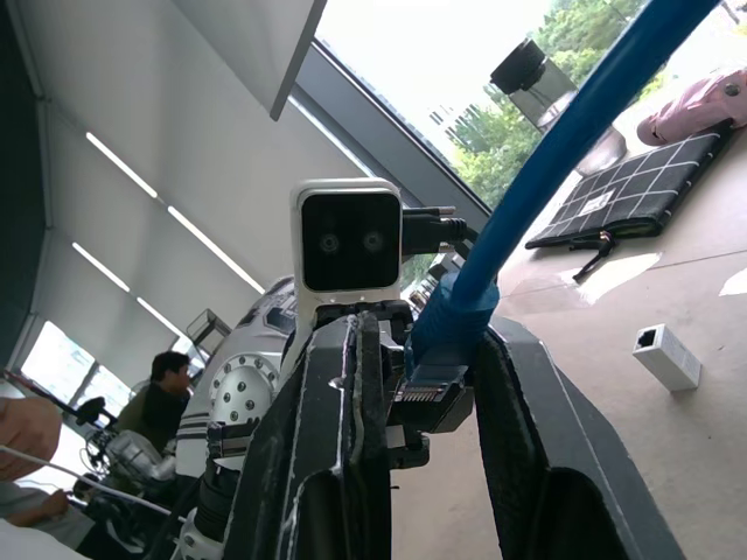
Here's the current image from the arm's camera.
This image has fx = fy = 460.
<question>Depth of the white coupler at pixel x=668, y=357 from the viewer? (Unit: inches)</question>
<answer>Around 10.0 in.</answer>
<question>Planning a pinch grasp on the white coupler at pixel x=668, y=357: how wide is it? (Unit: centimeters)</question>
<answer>Probably around 2.4 cm.</answer>
